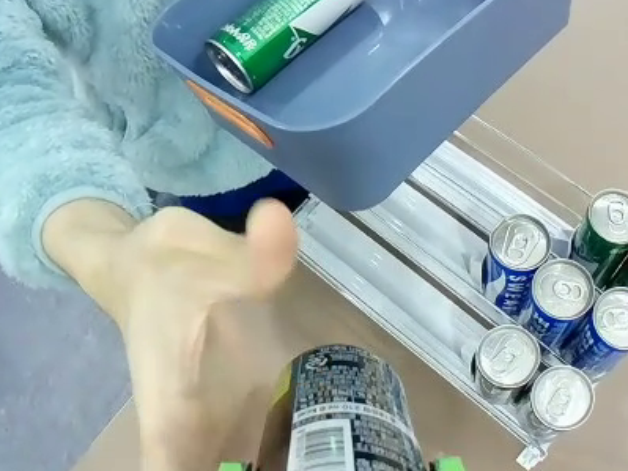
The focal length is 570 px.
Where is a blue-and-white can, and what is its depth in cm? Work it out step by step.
Location: (518, 243)
Opposite edges: (488, 251), (533, 272)
Apparent size = √((533 - 488)² + (272 - 251)²) = 50 px
Physical size ≈ 4.2 cm
Distance from the camera = focal length × physical size / apparent size = 570 × 4.2 / 50 = 47.9 cm
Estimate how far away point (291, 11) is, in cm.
37.1
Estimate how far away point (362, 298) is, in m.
0.605
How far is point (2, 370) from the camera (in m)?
1.684
